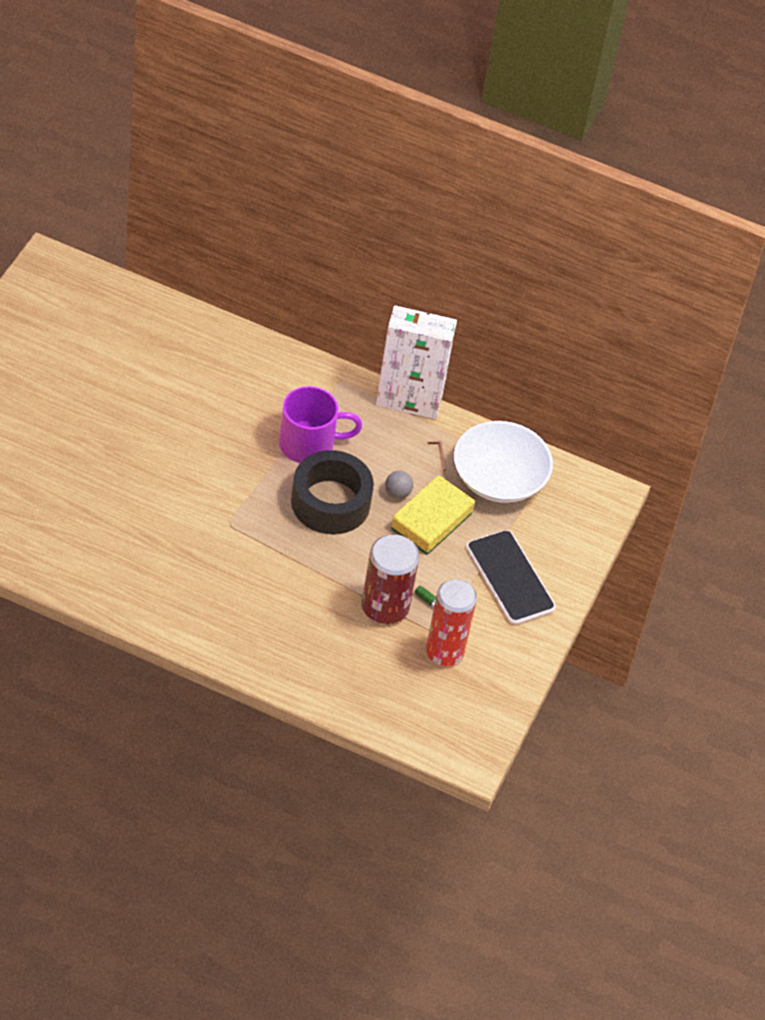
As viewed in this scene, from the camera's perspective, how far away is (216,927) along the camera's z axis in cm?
435.1

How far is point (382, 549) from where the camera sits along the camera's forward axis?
3517 millimetres

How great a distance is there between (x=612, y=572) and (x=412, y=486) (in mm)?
878

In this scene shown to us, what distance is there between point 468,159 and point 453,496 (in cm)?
56.1

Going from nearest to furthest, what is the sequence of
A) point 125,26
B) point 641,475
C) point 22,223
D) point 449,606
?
1. point 449,606
2. point 641,475
3. point 22,223
4. point 125,26

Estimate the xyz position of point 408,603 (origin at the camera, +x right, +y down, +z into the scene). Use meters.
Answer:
(0.035, 0.125, 3.576)

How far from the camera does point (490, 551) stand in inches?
144.78

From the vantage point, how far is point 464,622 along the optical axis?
3.484m

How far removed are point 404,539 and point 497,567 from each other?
18.7cm

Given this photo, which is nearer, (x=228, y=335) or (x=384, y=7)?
(x=228, y=335)

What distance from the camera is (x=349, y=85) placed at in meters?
3.948

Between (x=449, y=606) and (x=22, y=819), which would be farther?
(x=22, y=819)

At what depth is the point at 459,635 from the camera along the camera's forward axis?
3505 millimetres

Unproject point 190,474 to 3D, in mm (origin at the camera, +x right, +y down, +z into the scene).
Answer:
(-267, -49, 3718)

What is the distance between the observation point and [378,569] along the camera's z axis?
350.3 cm

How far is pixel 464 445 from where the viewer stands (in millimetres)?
3758

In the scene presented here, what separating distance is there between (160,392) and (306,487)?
28.8cm
